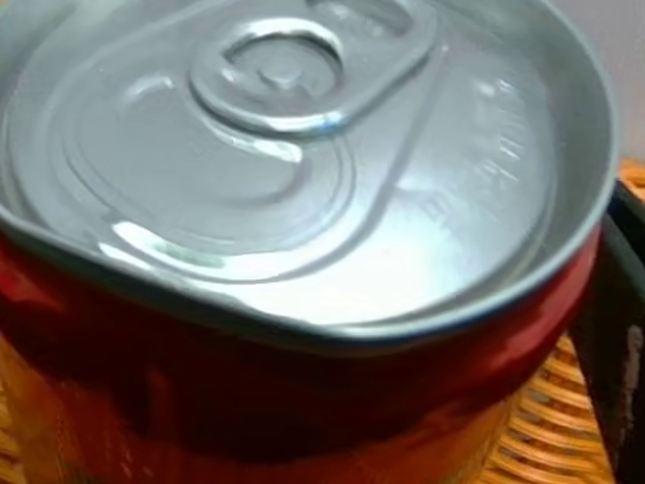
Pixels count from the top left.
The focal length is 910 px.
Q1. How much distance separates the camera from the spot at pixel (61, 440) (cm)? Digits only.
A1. 8.6

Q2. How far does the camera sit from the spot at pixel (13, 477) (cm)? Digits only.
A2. 20.3

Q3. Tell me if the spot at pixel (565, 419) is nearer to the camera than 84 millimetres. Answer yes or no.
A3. No.

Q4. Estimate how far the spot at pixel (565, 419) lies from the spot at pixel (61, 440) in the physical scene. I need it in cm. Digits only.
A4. 14.5

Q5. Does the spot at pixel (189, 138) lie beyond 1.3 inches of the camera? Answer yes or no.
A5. Yes.

